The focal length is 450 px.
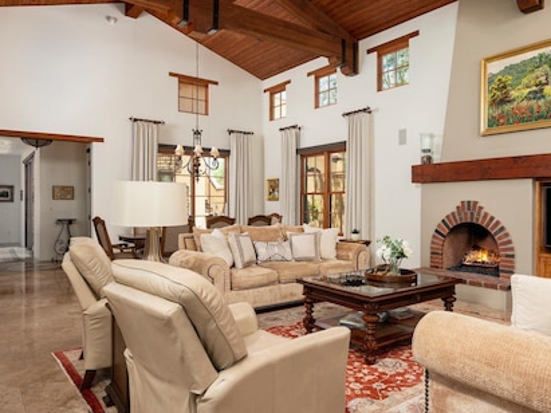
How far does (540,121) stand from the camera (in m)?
4.75

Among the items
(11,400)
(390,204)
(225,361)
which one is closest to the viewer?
(225,361)

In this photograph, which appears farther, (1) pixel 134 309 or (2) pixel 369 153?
(2) pixel 369 153

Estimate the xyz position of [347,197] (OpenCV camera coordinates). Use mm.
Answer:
(1202, -143, 7242)

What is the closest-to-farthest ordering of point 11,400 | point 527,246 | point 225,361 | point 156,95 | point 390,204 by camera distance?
1. point 225,361
2. point 11,400
3. point 527,246
4. point 390,204
5. point 156,95

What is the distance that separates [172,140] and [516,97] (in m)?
5.90

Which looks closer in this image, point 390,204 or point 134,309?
point 134,309

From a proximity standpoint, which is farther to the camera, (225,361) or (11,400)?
(11,400)

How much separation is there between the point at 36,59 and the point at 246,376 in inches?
291

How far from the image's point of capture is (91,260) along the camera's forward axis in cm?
278

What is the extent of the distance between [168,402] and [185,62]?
26.0 ft

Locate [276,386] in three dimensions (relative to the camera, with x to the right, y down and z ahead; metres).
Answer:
(0.01, 0.70, 1.73)

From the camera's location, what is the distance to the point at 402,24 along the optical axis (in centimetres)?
646

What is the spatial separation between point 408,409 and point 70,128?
276 inches

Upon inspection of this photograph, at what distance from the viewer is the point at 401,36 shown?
6474 mm

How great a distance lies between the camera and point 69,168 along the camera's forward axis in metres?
9.74

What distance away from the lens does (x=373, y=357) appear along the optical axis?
316 cm

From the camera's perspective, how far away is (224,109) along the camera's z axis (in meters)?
9.08

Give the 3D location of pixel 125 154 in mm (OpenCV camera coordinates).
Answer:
(-2613, -908, 8081)

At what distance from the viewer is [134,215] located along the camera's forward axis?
275 cm

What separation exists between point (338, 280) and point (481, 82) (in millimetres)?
3290

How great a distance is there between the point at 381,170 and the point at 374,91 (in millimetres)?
1273

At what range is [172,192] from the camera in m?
2.85
